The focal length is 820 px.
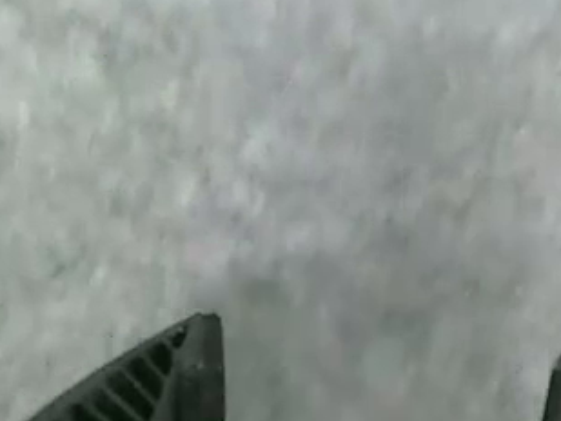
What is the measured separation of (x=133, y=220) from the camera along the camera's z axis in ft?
0.528

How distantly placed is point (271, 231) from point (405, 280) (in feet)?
0.102

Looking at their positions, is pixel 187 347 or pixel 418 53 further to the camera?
pixel 418 53

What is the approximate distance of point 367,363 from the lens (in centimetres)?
16.8

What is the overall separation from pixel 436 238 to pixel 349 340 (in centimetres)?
3.1

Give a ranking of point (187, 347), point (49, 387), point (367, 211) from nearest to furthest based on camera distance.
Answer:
1. point (187, 347)
2. point (49, 387)
3. point (367, 211)

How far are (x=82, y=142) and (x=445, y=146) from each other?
80 millimetres

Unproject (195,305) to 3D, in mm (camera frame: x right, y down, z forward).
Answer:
(-17, 19, 161)

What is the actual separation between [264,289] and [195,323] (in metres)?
0.043

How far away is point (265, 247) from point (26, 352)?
0.050 m

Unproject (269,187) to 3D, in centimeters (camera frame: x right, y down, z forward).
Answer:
(-0.2, -0.5, 17.1)

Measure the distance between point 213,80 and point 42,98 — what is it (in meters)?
0.035

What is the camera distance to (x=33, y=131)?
160 mm

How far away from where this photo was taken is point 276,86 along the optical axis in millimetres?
176

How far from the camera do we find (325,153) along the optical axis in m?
0.176

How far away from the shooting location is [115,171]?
16.2cm

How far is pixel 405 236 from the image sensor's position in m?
0.177

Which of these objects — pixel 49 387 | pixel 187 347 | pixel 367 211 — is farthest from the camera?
pixel 367 211

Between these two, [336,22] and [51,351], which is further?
[336,22]

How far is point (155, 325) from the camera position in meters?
0.158

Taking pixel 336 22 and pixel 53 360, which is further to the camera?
pixel 336 22

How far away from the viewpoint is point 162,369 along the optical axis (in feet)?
0.386

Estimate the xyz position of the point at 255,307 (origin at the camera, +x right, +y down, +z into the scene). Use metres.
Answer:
(-0.005, 0.019, 0.164)
